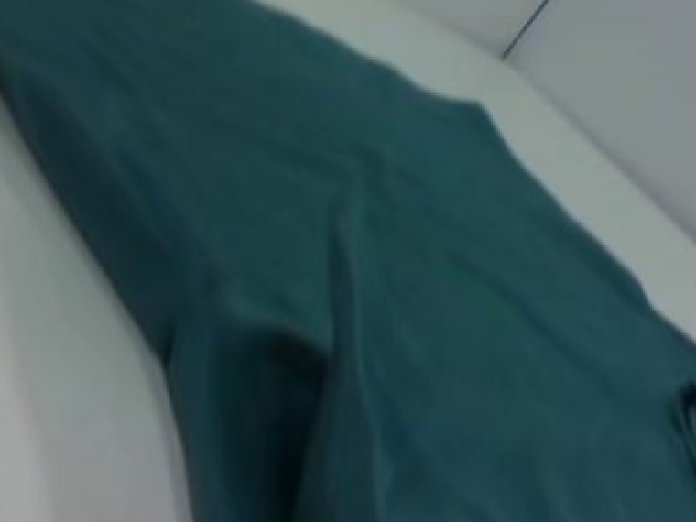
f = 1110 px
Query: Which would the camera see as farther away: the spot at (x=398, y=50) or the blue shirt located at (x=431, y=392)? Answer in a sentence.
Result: Between the spot at (x=398, y=50) and the blue shirt located at (x=431, y=392), the one lying at greater depth is the spot at (x=398, y=50).
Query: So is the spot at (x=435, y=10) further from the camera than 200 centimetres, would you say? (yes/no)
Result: No.
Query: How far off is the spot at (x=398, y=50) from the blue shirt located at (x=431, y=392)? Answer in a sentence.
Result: Taking depth into account, the blue shirt located at (x=431, y=392) and the spot at (x=398, y=50) are 60.2 centimetres apart.
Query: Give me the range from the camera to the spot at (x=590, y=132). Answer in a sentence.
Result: The picture puts the spot at (x=590, y=132) at a depth of 125.0 centimetres.
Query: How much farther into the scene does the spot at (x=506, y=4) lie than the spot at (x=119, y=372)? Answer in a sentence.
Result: Seen from the camera, the spot at (x=506, y=4) lies further off than the spot at (x=119, y=372) by about 97.1 centimetres.
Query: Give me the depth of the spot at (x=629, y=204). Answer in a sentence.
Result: The estimated depth of the spot at (x=629, y=204) from the camera is 107.8 centimetres.
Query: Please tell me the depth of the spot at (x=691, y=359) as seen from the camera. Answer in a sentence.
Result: The spot at (x=691, y=359) has a depth from the camera of 72.0 centimetres.
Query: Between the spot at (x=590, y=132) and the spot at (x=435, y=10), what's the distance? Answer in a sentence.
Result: Going straight from the spot at (x=590, y=132) to the spot at (x=435, y=10) covers 21.9 centimetres.
